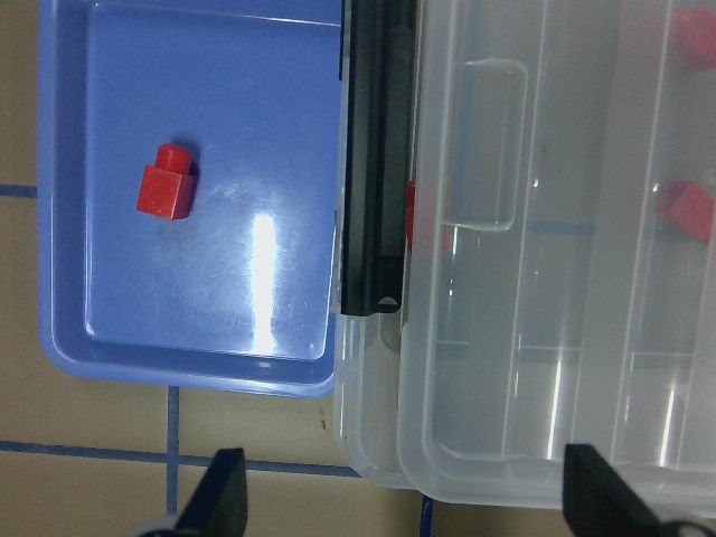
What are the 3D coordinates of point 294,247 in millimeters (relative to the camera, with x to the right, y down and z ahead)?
(-57, -20, 446)

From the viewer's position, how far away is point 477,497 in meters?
0.295

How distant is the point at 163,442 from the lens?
47.8 cm

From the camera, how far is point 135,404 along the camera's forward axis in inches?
18.60

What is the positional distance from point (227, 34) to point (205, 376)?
284 millimetres

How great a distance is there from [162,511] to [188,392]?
0.409ft

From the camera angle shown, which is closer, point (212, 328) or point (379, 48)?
point (379, 48)

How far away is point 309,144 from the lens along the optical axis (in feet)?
1.419

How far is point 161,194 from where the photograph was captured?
411 millimetres

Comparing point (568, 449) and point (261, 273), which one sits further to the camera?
point (261, 273)

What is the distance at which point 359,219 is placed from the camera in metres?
0.270

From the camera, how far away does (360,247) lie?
27.3cm

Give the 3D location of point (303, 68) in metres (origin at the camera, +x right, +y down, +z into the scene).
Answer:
(-0.047, -0.164, 0.423)

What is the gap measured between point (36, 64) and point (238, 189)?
0.636 feet

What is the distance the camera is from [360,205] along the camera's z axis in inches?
10.59

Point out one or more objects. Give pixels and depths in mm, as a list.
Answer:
- blue tray (135, 302): 456 mm

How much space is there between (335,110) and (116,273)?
9.27 inches

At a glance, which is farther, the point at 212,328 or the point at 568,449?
the point at 212,328
